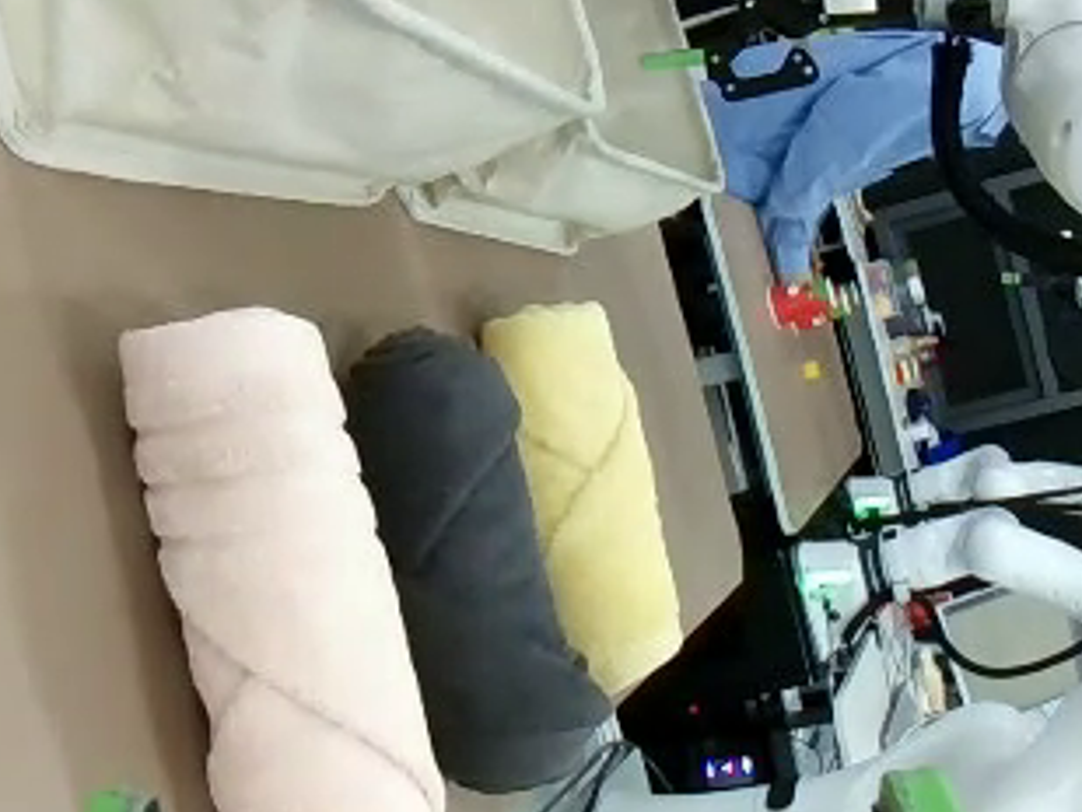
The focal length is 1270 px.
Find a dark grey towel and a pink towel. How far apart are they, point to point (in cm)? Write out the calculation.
Dark grey towel: at (516, 705), depth ≈ 53.9 cm
Pink towel: at (274, 565), depth ≈ 40.1 cm
Offset in the image plane ≈ 10.6 cm
Depth offset = 53.9 − 40.1 = 13.8 cm
Distance = √(offset in the image plane² + depth offset²) = √(10.6² + 13.8²) = 17.4 cm
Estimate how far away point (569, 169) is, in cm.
67.9
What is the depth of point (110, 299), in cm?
44.0
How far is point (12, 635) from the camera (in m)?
0.36
